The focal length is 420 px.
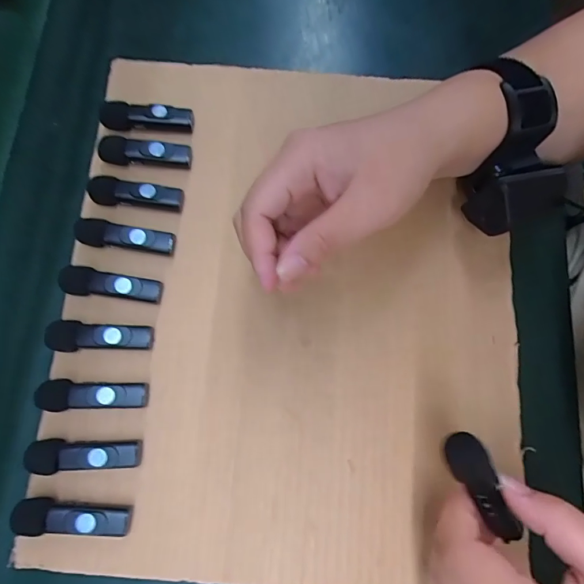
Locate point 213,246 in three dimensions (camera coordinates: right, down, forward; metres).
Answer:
(-0.055, -0.032, 0.294)

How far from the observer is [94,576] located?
0.243m

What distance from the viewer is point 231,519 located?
0.251 metres

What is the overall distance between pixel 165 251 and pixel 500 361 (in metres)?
0.232

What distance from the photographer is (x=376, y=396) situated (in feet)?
0.880

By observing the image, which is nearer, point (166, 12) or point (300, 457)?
point (300, 457)

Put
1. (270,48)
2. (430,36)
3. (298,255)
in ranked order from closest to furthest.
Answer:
(298,255) < (270,48) < (430,36)

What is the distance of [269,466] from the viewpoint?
260 mm

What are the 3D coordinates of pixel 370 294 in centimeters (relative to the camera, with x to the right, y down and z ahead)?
(5.2, 0.2, 27.9)

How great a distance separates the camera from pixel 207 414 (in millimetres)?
264

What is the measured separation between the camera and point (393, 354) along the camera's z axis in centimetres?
27.4

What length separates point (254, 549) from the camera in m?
0.247

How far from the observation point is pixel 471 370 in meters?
0.269

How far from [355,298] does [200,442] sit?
0.135m

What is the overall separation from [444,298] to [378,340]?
0.054 m

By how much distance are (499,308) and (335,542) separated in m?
0.180

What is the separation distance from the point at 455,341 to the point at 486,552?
0.125 m

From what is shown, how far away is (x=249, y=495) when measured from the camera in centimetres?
25.5

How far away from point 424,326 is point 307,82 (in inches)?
7.94

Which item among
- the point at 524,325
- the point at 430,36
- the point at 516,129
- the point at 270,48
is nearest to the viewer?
the point at 516,129

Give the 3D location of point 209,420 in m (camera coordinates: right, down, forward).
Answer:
(-0.051, 0.080, 0.263)

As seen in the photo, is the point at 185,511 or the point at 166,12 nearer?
the point at 185,511

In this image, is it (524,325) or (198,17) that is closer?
(524,325)
